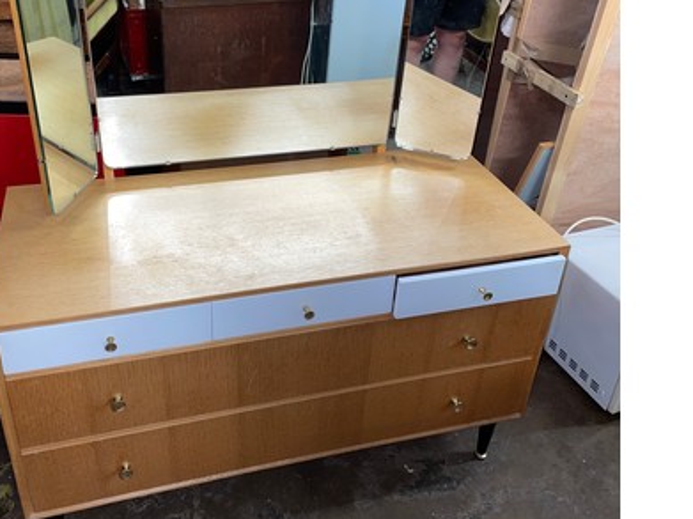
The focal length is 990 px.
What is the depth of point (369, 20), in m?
2.294
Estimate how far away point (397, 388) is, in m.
2.253
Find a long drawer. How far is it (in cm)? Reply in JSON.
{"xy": [268, 369], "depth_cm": 211.4}
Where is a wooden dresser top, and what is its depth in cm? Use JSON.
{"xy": [249, 232], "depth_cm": 215.5}
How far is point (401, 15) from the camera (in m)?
2.312
